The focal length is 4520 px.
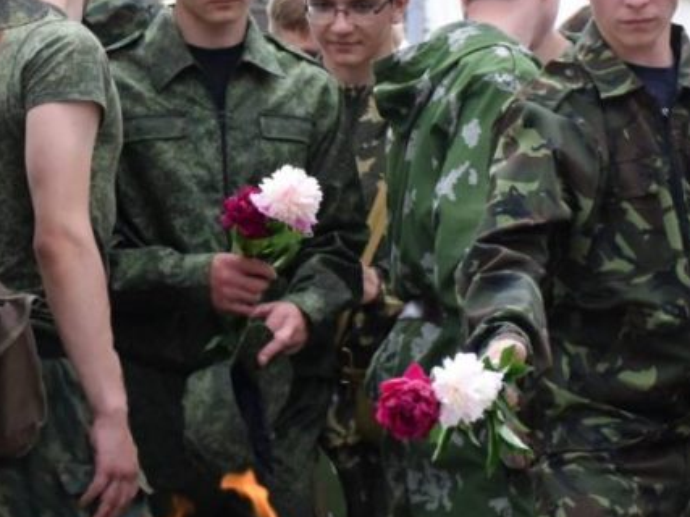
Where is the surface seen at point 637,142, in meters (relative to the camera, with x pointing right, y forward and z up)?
(0.60, 9.29, 0.24)

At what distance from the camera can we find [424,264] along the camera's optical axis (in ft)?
32.7

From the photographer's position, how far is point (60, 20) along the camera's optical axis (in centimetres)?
932

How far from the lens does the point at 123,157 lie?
1014 cm

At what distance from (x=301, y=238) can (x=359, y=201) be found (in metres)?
0.65

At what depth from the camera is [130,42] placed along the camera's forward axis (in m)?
10.3

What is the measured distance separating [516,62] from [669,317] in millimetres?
947

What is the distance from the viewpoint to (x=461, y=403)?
25.2ft

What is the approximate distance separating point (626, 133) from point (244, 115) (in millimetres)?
1159

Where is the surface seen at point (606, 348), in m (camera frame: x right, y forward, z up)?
(0.54, 9.24, -0.18)

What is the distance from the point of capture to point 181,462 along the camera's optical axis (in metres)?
9.92

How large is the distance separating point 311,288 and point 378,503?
0.80 meters

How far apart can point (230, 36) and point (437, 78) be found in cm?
56

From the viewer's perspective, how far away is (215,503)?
999cm

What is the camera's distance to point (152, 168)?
10.1 meters

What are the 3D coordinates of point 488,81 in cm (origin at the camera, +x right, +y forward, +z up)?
(31, 973, 38)

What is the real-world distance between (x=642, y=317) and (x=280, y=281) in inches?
47.6

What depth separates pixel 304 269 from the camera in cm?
1007
